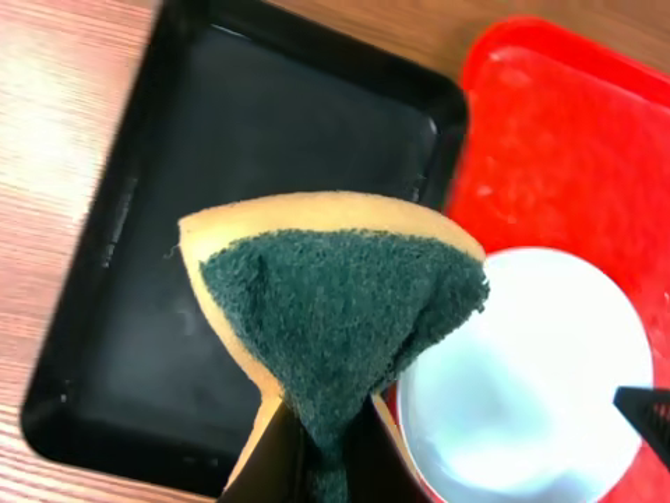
<question>What depth would a depth sensor at the camera report for the sponge at x=337, y=301? Measure in millimeters.</question>
<answer>79 mm</answer>
<question>What is the distance between the camera and the spot at pixel x=392, y=31? Measure in millimeters.</question>
<answer>304 mm</answer>
<question>Tell me how far into the scene the spot at pixel x=342, y=340 sits, measured from the camera. Measure in millimeters.</question>
<answer>79 mm</answer>
